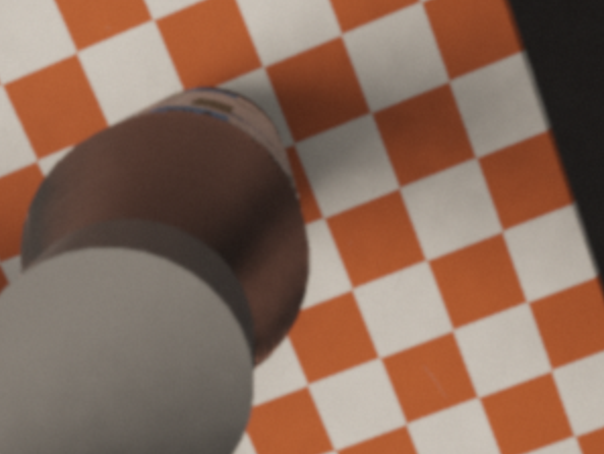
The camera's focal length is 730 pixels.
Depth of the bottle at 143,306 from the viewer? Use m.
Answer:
0.075 metres, roughly.
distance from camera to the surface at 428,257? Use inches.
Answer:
I'd say 9.2 inches.
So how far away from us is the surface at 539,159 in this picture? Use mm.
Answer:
228 millimetres or so.
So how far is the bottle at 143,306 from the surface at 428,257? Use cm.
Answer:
I'd say 16.8 centimetres.
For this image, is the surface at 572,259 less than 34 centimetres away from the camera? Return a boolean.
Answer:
True
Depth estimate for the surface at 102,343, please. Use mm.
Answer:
76 millimetres.
